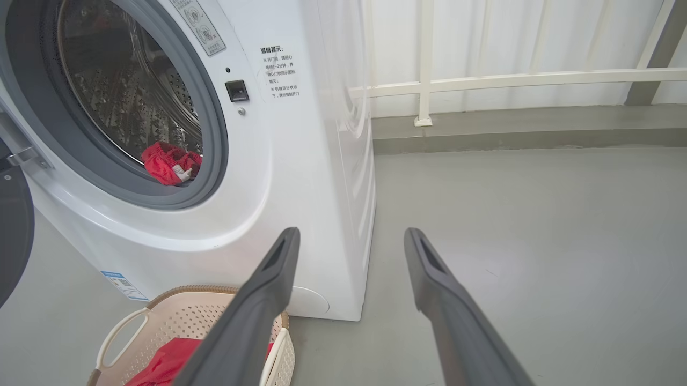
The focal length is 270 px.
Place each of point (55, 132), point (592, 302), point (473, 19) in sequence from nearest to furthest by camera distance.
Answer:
point (55, 132), point (592, 302), point (473, 19)

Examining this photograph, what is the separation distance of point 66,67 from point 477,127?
1.245 m

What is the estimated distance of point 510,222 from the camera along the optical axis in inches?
29.01

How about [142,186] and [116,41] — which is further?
[116,41]

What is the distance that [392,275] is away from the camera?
654mm

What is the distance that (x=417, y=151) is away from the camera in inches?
45.06

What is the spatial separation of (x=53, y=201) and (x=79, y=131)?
146 millimetres

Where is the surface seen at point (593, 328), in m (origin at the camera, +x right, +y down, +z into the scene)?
(0.473, 0.215, 0.477)

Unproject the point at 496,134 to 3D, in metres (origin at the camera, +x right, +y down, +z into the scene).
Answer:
(0.610, -0.324, 1.043)

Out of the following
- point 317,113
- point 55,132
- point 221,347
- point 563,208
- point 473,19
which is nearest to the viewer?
point 221,347

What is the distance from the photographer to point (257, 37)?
243 millimetres

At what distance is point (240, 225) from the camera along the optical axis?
430 mm

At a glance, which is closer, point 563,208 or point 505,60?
point 563,208

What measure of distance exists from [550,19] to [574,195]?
2.252 feet

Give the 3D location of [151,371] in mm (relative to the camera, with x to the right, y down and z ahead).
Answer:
(-294, 239, 390)

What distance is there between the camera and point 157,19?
0.261 meters

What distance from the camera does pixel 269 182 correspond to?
13.65 inches

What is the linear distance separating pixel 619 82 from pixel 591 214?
28.17 inches

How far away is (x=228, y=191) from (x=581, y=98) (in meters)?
1.484

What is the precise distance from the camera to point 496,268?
62.4 cm

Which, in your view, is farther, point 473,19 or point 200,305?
point 473,19

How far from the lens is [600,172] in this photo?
2.791ft

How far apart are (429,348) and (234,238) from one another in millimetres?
411
